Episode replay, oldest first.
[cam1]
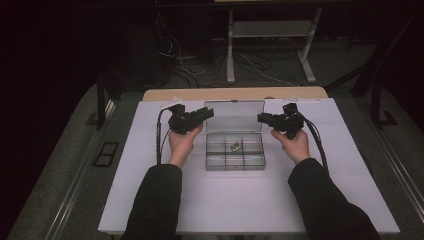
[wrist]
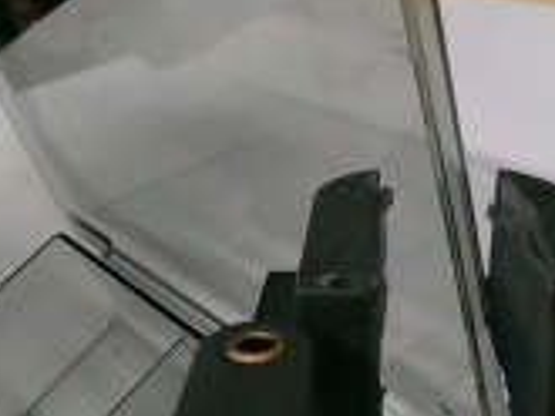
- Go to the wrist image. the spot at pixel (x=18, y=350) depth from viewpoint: 0.261m
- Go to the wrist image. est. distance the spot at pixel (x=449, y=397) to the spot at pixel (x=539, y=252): 0.033m
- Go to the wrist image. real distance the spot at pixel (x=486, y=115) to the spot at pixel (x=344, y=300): 0.226m
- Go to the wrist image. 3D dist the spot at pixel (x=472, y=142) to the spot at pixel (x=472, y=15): 0.086m
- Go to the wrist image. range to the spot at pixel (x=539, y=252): 0.080m
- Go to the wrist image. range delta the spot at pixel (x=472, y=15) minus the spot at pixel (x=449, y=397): 0.221m
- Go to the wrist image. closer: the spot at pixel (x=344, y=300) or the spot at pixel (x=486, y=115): The spot at pixel (x=344, y=300)
